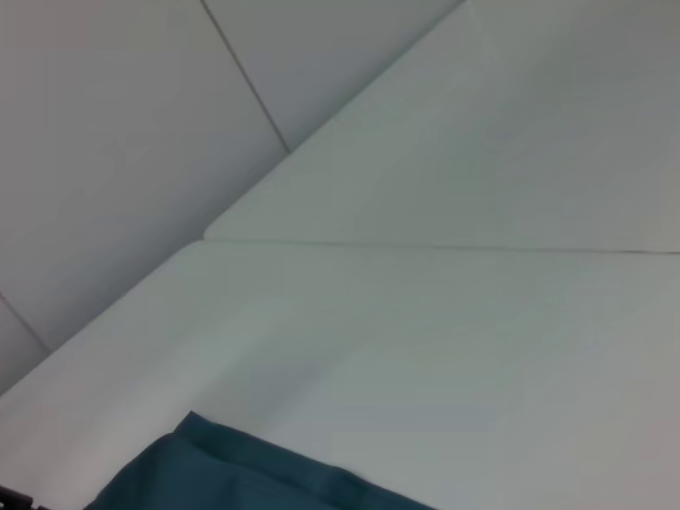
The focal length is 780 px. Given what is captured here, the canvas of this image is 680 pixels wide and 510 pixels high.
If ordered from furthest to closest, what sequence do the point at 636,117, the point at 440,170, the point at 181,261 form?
the point at 181,261 → the point at 440,170 → the point at 636,117

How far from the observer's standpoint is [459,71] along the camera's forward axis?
0.95 metres

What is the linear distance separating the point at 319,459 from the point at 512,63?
56.6 cm

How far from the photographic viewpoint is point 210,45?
96.8 cm

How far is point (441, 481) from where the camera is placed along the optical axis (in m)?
0.41

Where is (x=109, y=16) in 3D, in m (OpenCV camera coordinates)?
(-0.259, -0.269, 0.895)

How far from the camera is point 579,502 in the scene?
1.156 ft

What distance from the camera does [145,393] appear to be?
656 millimetres

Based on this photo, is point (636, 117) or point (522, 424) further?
point (636, 117)

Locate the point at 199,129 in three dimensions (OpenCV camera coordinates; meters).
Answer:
(-0.174, -0.156, 0.976)

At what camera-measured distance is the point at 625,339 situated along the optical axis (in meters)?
0.42

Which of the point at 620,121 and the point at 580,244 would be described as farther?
the point at 620,121

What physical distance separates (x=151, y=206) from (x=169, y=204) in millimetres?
23

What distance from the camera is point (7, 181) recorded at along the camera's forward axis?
2.809 feet

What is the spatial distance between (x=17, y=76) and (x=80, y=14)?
99mm

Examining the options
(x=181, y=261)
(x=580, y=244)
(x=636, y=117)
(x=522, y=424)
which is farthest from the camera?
(x=181, y=261)

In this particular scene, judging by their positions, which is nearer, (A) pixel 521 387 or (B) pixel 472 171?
(A) pixel 521 387

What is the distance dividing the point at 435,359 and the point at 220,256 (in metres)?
0.39

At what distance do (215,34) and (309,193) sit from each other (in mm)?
260

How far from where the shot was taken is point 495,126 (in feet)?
2.48

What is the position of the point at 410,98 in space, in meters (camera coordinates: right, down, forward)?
(0.086, -0.190, 0.953)

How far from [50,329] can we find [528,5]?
715mm

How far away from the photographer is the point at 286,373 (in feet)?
1.87
